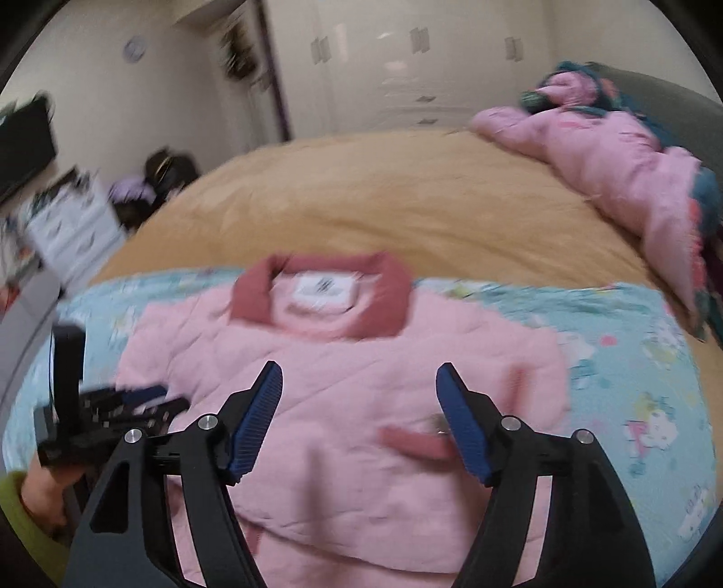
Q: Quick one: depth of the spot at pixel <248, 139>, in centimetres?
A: The depth is 267.9 centimetres.
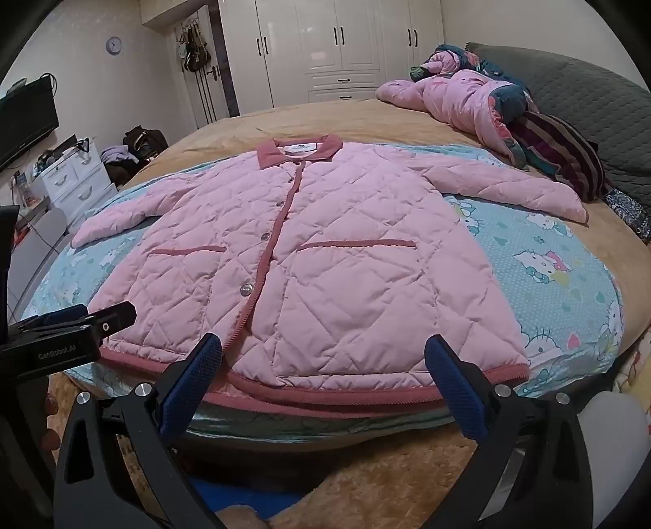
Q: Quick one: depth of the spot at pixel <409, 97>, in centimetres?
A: The depth is 117.3 centimetres.
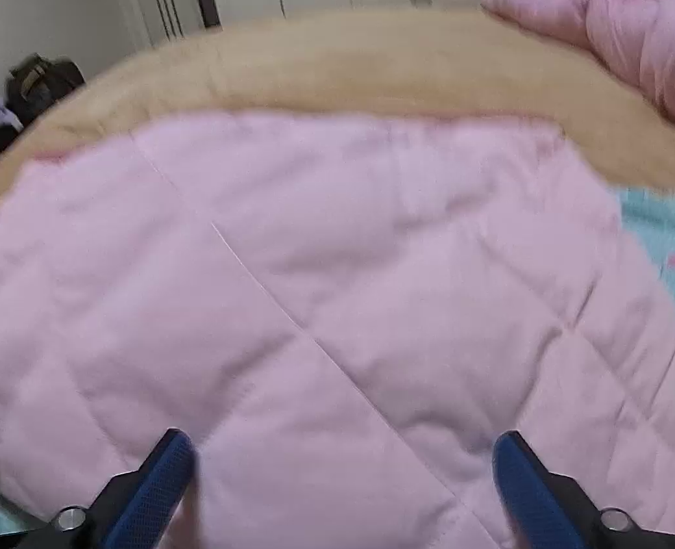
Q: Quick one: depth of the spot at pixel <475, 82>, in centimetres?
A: The depth is 55.9 centimetres.
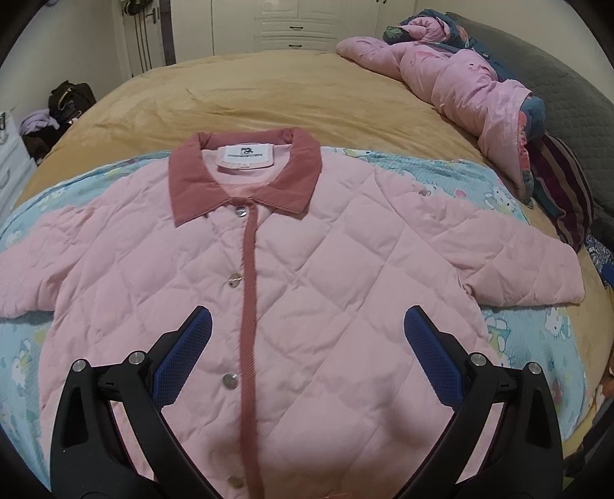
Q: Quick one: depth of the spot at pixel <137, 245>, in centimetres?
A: The depth is 24.4 centimetres.
